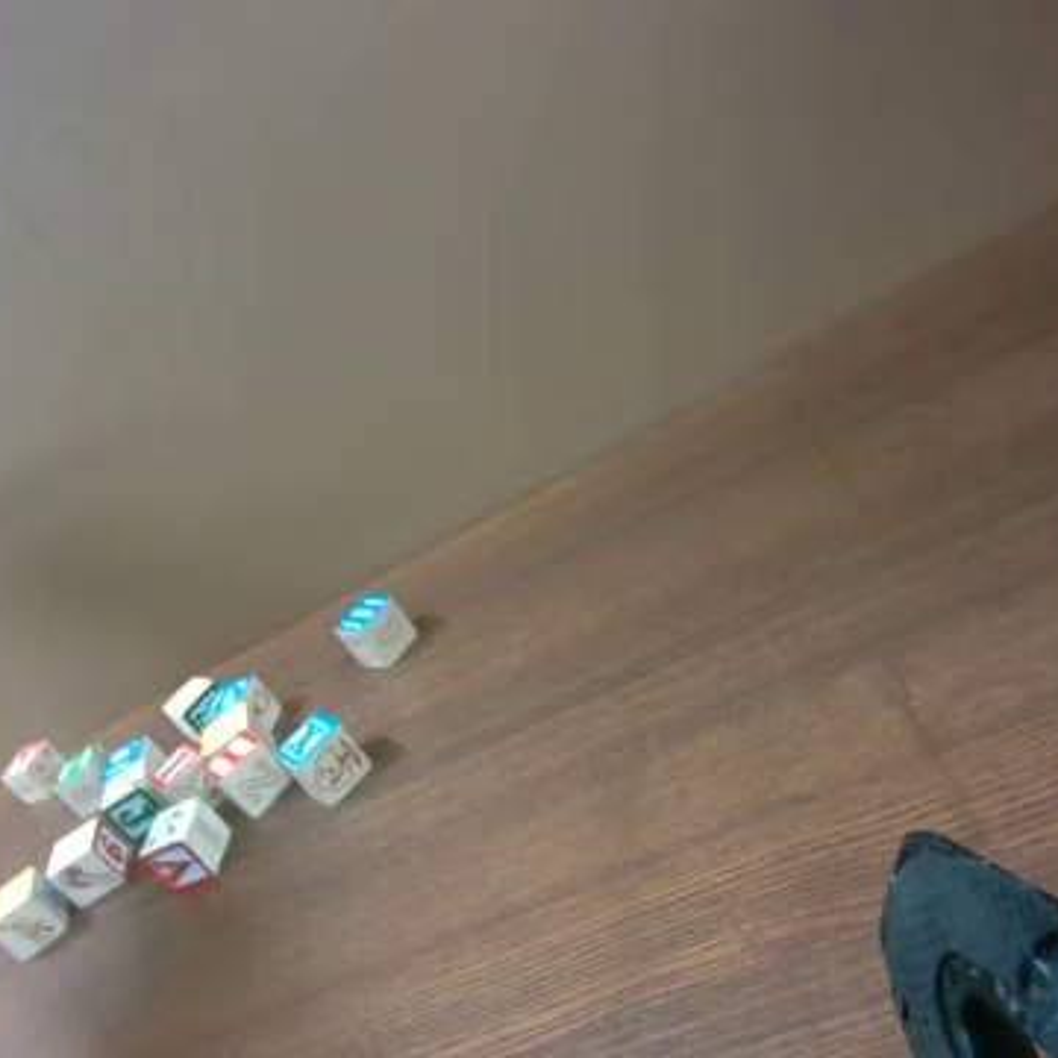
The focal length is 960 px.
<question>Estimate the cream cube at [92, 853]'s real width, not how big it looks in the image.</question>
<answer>Approx. 4.2 centimeters.</answer>
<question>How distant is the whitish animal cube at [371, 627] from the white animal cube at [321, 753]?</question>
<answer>Approx. 10.2 centimeters.</answer>
